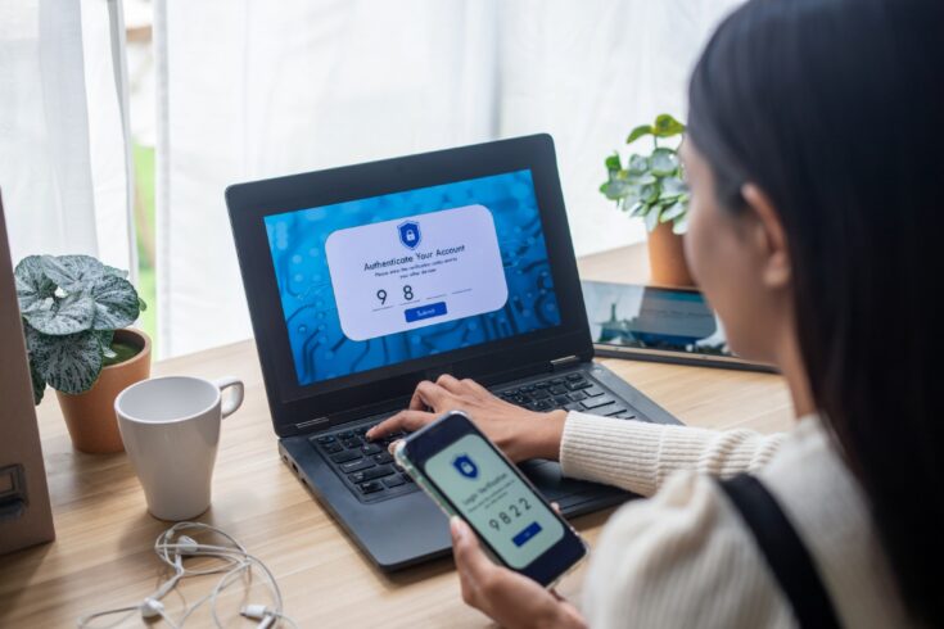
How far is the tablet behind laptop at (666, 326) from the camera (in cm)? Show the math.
Edges: (594, 352), (773, 369)
Real span: about 22.8 cm
Span in the image = sqrt((773 - 594)^2 + (369 - 352)^2) = 180 px
Focal length: about 1060 px
Distance from the camera = focal length * real span / span in the image = 1060 * 22.8 / 180 = 134.3 cm
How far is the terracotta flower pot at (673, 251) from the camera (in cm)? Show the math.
Edges: (658, 223), (674, 287)
Real span: about 9.3 cm
Span in the image = sqrt((674 - 658)^2 + (287 - 223)^2) = 66 px
Distance from the camera = focal length * real span / span in the image = 1060 * 9.3 / 66 = 149.4 cm
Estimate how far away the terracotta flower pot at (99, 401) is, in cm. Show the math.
Edges: (126, 328), (83, 453)
Real span: about 13.7 cm
Span in the image = sqrt((126 - 83)^2 + (453 - 328)^2) = 132 px
Distance from the camera = focal length * real span / span in the image = 1060 * 13.7 / 132 = 110.0 cm
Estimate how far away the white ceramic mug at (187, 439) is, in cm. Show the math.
Edges: (179, 375), (179, 521)
Real span: about 13.5 cm
Span in the image = 521 - 375 = 146 px
Distance from the camera = focal length * real span / span in the image = 1060 * 13.5 / 146 = 98.0 cm
